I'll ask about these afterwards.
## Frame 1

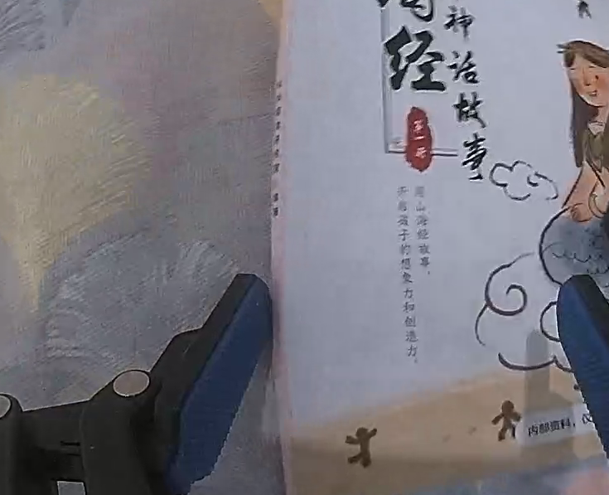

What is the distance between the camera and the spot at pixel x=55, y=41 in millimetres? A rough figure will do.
106
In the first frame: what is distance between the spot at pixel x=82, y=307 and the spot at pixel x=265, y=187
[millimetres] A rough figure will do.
53
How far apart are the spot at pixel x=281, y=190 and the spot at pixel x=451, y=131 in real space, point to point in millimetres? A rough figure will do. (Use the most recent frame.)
52
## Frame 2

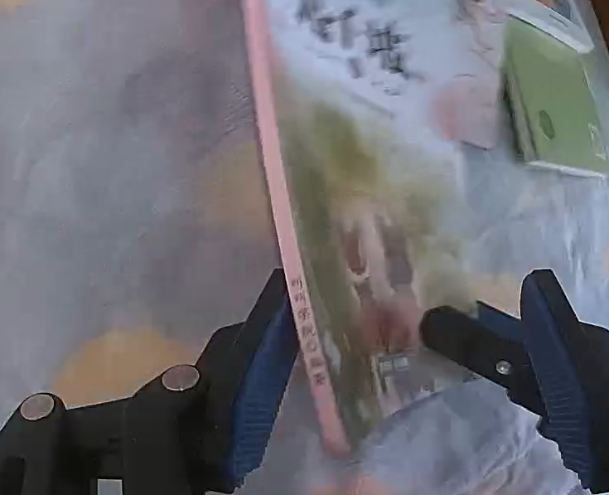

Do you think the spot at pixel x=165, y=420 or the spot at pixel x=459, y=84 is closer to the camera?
spot at pixel x=165, y=420
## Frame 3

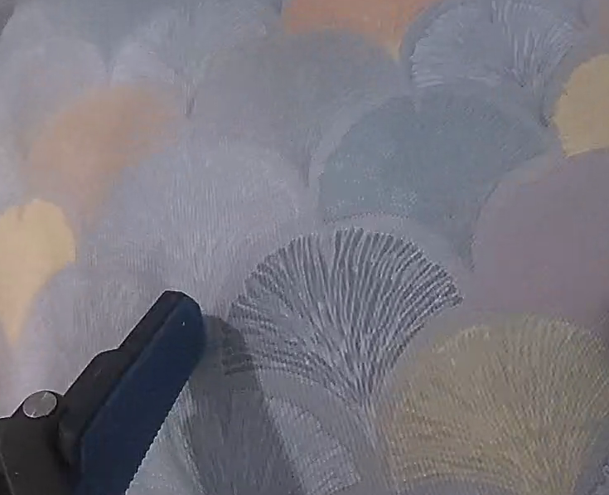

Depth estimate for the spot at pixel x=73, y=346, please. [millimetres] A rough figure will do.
117
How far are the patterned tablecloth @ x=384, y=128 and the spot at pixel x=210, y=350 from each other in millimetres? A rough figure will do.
67
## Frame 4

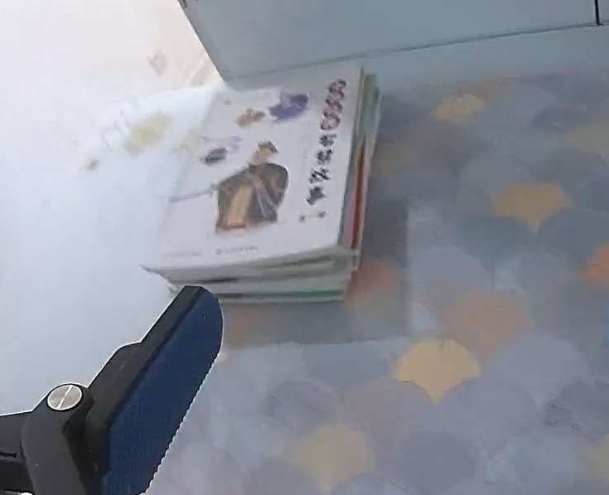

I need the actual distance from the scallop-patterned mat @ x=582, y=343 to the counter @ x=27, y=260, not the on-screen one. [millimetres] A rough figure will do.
612
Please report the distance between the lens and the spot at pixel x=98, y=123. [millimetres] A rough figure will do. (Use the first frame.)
110
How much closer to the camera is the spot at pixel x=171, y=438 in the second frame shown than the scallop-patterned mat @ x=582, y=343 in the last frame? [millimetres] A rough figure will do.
185
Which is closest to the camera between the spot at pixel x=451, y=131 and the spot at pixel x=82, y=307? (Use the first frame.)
spot at pixel x=82, y=307
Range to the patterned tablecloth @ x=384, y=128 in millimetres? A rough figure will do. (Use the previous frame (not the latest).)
121
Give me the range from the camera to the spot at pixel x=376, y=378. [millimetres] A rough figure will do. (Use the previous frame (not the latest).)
100
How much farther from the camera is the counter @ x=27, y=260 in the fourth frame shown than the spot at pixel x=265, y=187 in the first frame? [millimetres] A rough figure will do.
464
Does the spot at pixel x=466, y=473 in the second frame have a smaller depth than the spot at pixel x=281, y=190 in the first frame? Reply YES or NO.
NO
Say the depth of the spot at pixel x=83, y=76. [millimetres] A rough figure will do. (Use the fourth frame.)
1523
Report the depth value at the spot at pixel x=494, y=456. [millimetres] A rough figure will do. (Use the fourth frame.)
251
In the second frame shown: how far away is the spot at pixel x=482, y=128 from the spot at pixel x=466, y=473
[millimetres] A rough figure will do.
180
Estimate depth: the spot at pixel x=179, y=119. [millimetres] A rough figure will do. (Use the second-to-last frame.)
137
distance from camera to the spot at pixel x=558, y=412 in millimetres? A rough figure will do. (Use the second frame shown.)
84
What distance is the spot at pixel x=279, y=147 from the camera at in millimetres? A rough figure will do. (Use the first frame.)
126
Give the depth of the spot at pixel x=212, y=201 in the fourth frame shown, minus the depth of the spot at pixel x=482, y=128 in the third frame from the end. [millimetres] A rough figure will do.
149
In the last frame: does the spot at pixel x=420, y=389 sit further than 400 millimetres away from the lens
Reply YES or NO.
NO
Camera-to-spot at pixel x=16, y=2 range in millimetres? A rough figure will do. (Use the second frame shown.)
130
